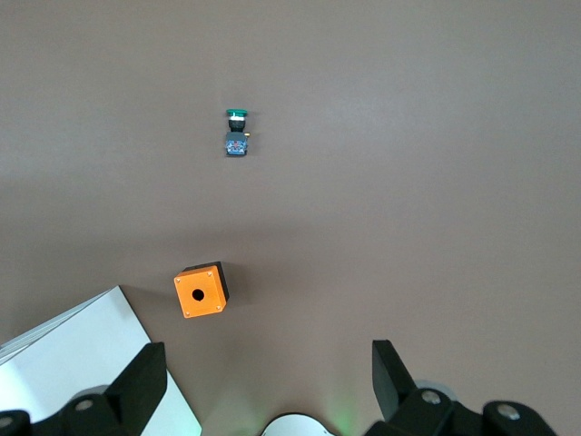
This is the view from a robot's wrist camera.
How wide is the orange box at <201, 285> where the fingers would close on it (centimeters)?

It measures about 8.4 centimeters.

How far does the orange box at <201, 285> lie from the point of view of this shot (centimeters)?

Approximately 61.9 centimeters.

